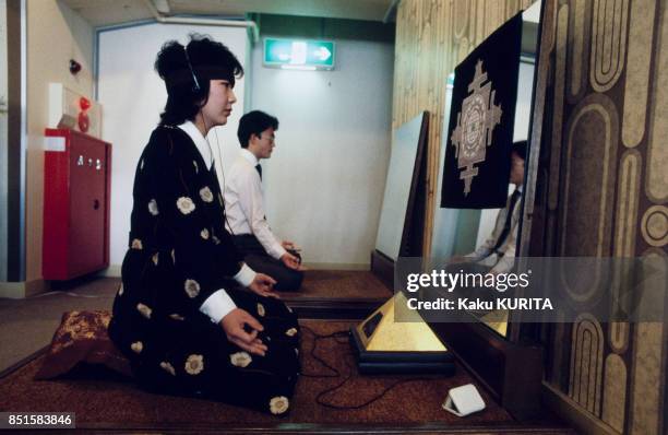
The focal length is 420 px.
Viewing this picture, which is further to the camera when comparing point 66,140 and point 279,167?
point 279,167

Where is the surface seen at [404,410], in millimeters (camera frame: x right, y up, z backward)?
(204, -559, -1228)

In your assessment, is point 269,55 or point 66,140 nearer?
point 66,140

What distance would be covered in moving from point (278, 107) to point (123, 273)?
334 centimetres

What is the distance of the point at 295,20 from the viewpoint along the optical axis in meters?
4.34

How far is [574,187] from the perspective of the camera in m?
1.18

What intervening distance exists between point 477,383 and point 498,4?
1424 mm

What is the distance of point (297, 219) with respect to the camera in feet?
14.6

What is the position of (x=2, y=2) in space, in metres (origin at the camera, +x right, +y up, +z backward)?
(-2.18, 1.41, -2.78)

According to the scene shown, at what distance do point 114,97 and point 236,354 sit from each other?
3570 millimetres

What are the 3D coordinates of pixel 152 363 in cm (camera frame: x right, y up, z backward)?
(-53, -43, -123)

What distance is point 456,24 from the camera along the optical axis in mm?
2143

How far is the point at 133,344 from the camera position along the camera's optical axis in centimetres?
124

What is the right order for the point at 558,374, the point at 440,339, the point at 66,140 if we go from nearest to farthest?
the point at 558,374 → the point at 440,339 → the point at 66,140

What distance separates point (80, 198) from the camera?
11.0 ft

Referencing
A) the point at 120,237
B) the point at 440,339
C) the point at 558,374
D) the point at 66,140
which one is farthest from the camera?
the point at 120,237

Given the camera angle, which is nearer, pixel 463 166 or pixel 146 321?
pixel 146 321

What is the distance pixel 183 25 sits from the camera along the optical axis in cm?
394

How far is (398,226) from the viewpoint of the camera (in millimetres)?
2734

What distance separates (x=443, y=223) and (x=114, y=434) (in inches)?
62.6

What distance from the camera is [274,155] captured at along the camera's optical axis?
4395mm

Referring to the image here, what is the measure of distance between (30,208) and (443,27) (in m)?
3.00

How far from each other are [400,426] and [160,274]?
77cm
